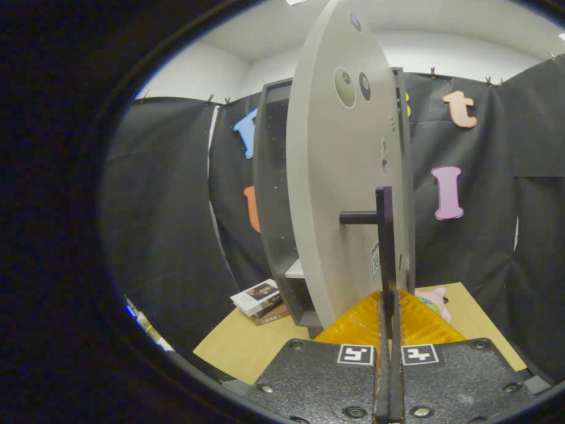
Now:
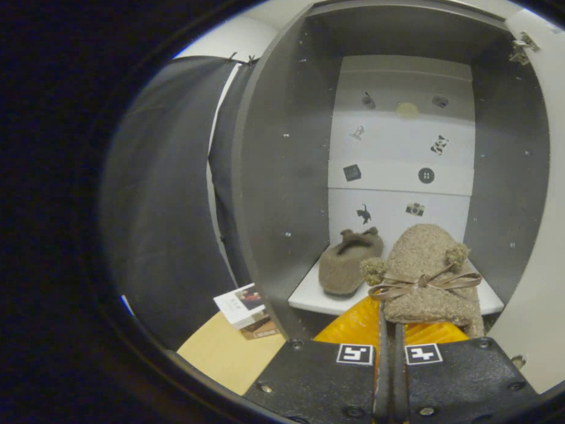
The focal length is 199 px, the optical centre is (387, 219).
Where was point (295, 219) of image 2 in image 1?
[284, 231]
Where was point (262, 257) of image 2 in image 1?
[271, 249]
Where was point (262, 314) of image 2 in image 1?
[267, 302]
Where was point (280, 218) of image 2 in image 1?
[277, 230]
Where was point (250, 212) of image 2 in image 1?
[264, 228]
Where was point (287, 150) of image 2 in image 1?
[276, 195]
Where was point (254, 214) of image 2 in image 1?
[266, 228]
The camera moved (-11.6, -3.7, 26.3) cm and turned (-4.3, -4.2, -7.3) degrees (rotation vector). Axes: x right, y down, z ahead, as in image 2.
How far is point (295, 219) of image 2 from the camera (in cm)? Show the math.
In image 1: (284, 231)
Lens distortion: too large to triangulate
Depth by eye ≈ 30.6 cm
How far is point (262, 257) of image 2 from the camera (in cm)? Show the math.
In image 1: (271, 249)
Lens distortion: too large to triangulate
Depth by eye ≈ 21.0 cm
